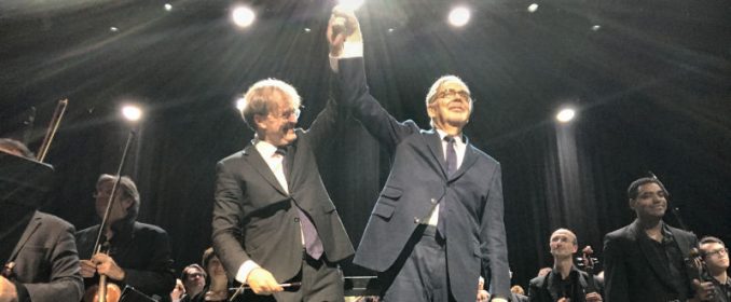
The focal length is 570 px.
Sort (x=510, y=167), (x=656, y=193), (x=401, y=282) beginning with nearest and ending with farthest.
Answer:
(x=401, y=282) < (x=656, y=193) < (x=510, y=167)

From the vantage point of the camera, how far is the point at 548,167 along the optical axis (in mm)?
9008

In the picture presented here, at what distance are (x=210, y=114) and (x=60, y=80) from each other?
206cm

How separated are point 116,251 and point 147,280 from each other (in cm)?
33

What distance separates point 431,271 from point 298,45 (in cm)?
558

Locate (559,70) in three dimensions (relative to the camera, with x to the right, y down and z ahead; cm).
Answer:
(272, -113, 802)

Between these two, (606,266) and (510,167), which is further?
(510,167)

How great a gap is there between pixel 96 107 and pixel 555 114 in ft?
21.9

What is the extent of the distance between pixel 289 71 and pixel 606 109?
464 cm

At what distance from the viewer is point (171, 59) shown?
7.49 metres

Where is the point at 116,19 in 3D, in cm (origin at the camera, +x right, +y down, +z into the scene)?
(-286, -151, 656)

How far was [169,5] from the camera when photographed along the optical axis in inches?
258

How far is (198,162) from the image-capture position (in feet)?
27.5

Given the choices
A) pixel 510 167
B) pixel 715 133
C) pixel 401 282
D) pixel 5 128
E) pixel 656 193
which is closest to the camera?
pixel 401 282

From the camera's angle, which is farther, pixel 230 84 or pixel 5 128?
pixel 230 84

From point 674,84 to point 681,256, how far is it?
3.81m

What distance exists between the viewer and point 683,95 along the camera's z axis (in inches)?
301

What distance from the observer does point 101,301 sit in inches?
124

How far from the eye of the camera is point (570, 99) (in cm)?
856

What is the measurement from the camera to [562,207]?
880cm

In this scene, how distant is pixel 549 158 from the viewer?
9031 millimetres

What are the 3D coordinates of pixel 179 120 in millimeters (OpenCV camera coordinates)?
(-2700, -446, 8266)

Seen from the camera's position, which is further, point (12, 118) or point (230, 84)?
point (230, 84)
